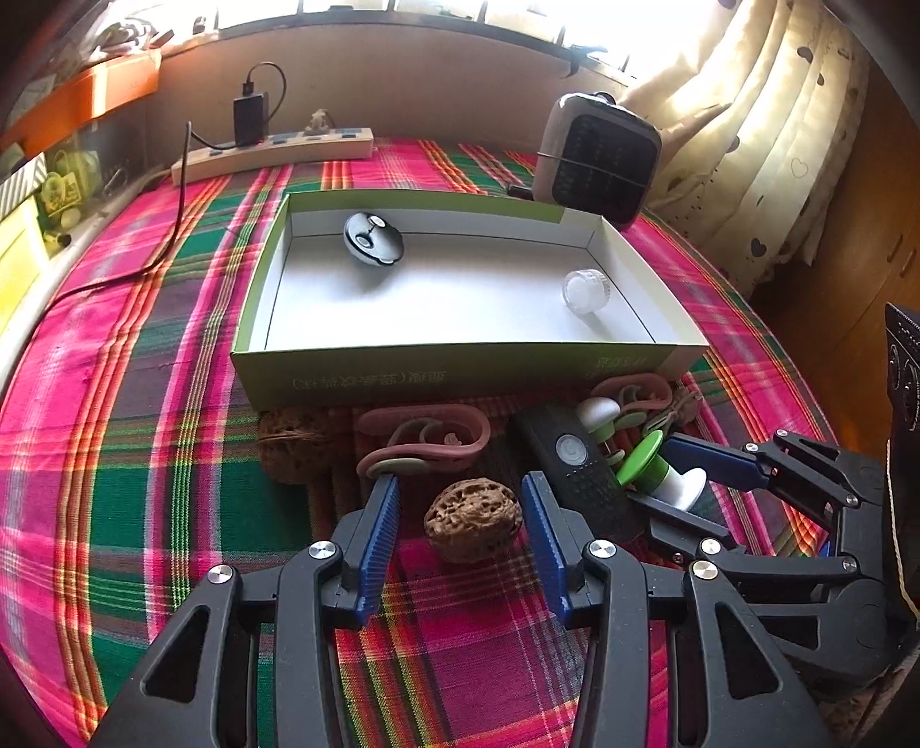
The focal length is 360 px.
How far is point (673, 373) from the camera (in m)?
0.19
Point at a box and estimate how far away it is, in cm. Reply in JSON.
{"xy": [460, 369], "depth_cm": 13.7}
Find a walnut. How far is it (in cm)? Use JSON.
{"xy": [473, 519], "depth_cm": 10.2}
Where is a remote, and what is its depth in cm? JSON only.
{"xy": [572, 466], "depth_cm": 12.2}
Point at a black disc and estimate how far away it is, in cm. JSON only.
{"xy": [372, 238], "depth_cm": 19.0}
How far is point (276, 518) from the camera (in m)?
0.11
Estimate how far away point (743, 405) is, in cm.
20.5
